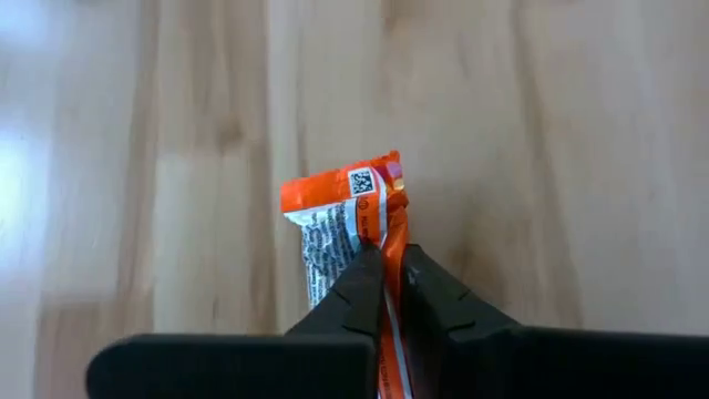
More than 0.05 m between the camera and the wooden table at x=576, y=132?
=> yes
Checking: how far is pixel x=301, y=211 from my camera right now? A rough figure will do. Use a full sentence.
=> The camera is separated from pixel x=301, y=211 by 0.10 m.
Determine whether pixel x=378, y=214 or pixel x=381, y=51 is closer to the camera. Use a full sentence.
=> Pixel x=378, y=214 and pixel x=381, y=51 differ in depth, and the closer of them is pixel x=378, y=214.
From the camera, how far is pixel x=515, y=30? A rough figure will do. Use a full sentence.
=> The range from the camera to pixel x=515, y=30 is 0.12 m.
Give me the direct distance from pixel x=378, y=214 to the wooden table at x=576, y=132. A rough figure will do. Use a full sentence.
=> The wooden table at x=576, y=132 lies at a distance from pixel x=378, y=214 of about 0.07 m.
